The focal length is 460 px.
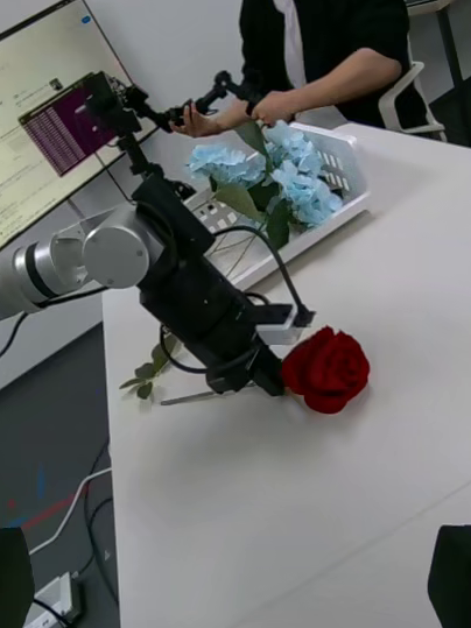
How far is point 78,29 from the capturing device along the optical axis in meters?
1.984

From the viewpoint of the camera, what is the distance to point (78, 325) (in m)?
2.766

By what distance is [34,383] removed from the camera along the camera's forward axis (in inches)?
106.46

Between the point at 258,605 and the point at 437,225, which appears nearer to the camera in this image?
the point at 258,605

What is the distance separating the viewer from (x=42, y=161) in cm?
194.7

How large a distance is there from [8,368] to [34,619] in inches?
66.77

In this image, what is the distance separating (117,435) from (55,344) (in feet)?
7.555

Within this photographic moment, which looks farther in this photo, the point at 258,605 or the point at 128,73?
the point at 128,73

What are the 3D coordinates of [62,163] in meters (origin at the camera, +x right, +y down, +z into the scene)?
(-0.769, -0.668, 2.002)

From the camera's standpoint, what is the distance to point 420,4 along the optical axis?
5.359ft

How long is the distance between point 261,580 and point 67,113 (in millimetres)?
2082

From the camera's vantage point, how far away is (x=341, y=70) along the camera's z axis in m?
1.207

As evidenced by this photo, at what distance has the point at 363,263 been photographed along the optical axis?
2.226ft

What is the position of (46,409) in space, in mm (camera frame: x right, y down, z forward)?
(-1016, 513, 2418)

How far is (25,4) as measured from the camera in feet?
6.432

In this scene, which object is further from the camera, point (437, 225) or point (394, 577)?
point (437, 225)

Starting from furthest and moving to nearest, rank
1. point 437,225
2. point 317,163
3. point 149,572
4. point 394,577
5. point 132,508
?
1. point 317,163
2. point 437,225
3. point 132,508
4. point 149,572
5. point 394,577

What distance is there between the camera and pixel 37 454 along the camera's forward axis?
2154 mm

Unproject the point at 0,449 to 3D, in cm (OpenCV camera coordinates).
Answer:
(-123.7, 71.3, 235.9)

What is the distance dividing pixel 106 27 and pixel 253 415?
2210 millimetres

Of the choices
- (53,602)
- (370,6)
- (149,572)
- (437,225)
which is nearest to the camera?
(149,572)

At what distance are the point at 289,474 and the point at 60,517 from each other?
160.4cm

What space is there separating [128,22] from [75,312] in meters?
1.559
